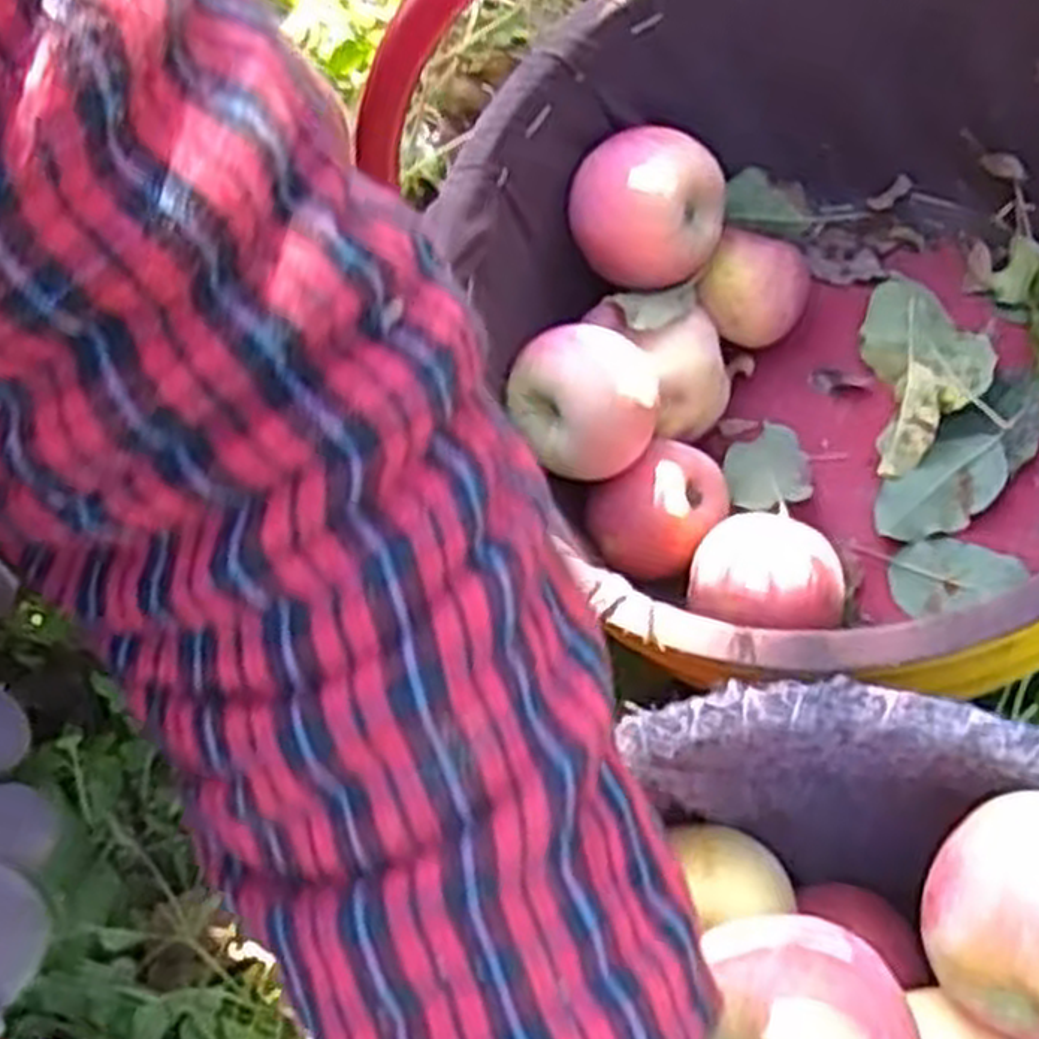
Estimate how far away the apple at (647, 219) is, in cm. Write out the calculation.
Edges: (646, 126), (646, 293)
Real size ≈ 9.0 cm
Size in the image = 293 - 126 = 167 px
Focal length ≈ 1170 px
Distance from the camera = focal length × real size / size in the image = 1170 × 9.0 / 167 = 63.1 cm
